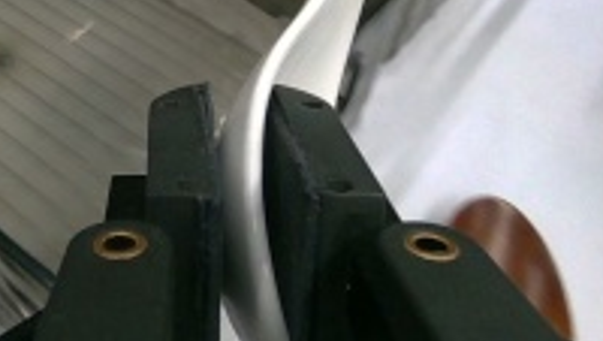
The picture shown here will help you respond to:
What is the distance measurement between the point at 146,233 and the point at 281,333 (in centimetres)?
2.5

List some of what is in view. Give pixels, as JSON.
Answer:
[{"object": "white spoon", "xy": [303, 86]}]

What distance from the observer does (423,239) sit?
75 mm

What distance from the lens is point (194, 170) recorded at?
82mm

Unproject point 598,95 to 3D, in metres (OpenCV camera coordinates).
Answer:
(0.123, -0.033, 0.302)

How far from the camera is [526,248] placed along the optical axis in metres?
0.223

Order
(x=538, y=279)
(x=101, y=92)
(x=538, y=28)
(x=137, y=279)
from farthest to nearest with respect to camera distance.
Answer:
(x=538, y=28)
(x=101, y=92)
(x=538, y=279)
(x=137, y=279)

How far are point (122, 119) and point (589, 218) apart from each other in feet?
0.575

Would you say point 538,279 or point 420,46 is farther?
point 420,46

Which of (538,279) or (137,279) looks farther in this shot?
(538,279)

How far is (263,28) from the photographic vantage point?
0.920ft

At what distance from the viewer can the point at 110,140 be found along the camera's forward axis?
0.786 ft

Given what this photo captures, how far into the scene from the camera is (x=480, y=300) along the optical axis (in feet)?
0.217

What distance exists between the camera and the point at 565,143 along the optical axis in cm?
28.2

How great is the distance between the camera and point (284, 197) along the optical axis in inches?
3.40

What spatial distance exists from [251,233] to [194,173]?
0.012 meters

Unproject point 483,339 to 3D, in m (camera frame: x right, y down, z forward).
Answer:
(0.015, 0.014, 0.061)

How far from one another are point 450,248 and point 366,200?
0.010m
